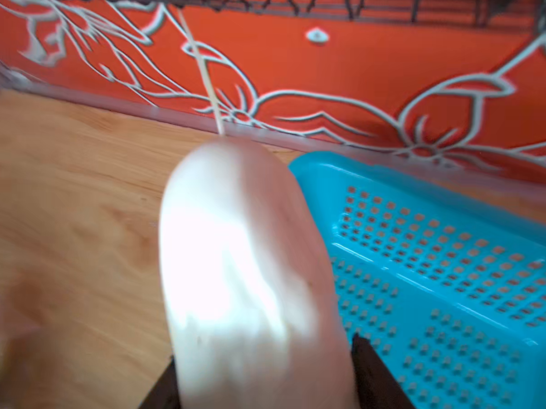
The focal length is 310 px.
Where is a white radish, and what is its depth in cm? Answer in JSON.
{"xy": [267, 389], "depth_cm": 6.0}
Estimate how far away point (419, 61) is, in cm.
25.3
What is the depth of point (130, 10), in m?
0.327
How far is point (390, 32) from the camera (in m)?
0.242
